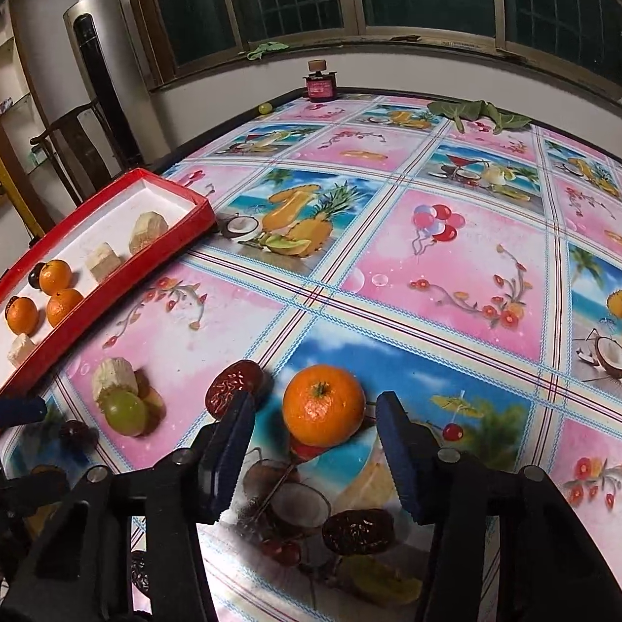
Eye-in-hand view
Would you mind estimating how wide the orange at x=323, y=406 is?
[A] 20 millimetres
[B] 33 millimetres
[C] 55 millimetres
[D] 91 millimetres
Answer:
[B] 33 millimetres
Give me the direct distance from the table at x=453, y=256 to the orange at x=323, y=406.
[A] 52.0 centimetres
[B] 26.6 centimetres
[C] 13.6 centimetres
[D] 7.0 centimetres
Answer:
[C] 13.6 centimetres
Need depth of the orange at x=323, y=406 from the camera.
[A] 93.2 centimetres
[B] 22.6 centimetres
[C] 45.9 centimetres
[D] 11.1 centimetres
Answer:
[D] 11.1 centimetres
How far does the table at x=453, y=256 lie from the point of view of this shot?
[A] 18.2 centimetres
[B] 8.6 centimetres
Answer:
[A] 18.2 centimetres
